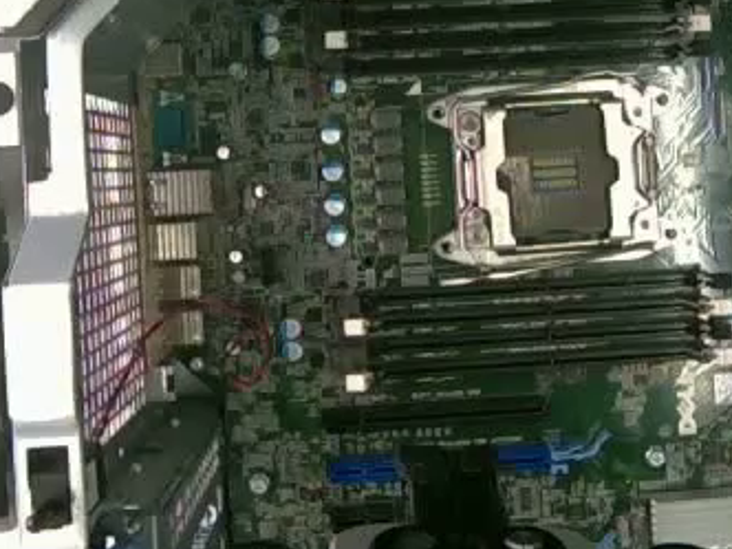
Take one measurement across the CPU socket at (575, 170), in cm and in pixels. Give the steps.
Physical span ~ 8.3 cm
Edge pixels: (456, 176), (656, 166)
Span in pixels = sqrt((656 - 456)**2 + (176 - 166)**2) = 200 px
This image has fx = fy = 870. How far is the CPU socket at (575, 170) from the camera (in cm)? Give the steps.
Depth = focal length * physical span / span in pixels = 870 * 8.3 / 200 = 36.1 cm
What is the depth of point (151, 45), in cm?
29.0
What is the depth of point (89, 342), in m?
0.260
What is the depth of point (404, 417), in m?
0.358
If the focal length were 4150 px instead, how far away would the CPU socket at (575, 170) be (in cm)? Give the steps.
Depth = focal length * physical span / span in pixels = 4150 * 8.3 / 200 = 172.2 cm
